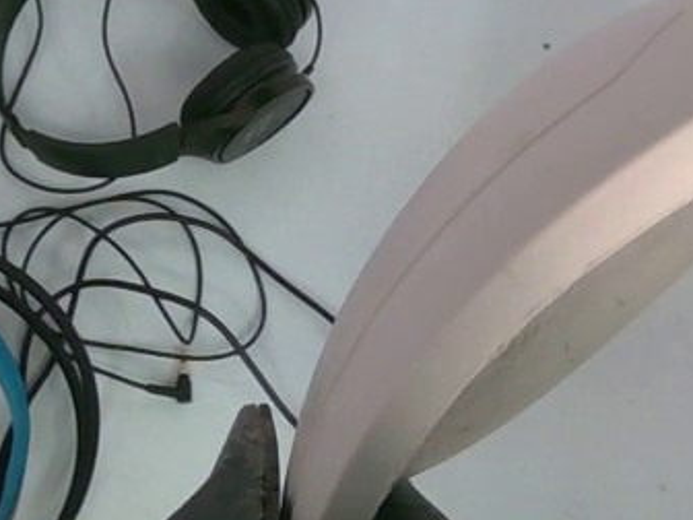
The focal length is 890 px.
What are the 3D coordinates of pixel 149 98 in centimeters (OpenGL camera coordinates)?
(-11.0, 8.9, -49.9)

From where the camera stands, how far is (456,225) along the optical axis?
0.301ft

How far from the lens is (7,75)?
1.575 feet

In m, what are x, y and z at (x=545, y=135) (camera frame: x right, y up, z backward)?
(0.020, 0.012, -0.091)

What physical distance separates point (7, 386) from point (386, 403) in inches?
12.80

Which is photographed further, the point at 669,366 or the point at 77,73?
the point at 669,366

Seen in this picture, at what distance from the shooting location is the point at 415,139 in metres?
0.541

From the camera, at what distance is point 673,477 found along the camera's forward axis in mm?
496

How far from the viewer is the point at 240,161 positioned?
0.499m

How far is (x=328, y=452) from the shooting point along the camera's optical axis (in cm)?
9.1

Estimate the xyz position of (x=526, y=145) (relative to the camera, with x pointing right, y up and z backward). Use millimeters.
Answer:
(18, 12, -93)

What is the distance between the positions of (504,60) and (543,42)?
37 mm

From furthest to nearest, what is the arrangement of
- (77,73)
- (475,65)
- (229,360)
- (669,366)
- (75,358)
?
(475,65) > (669,366) > (77,73) > (229,360) > (75,358)

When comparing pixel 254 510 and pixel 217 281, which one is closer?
pixel 254 510

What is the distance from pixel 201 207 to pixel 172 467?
0.141 metres

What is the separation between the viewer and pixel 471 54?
582 mm

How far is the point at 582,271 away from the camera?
0.264 feet

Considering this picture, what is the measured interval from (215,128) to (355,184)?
103 mm

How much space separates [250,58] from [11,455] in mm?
219

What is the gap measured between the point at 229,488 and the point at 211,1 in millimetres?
438

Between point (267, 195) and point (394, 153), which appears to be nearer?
point (267, 195)

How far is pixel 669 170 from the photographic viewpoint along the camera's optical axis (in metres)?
0.078

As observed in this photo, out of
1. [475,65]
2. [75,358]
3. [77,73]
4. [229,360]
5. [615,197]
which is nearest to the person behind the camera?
[615,197]
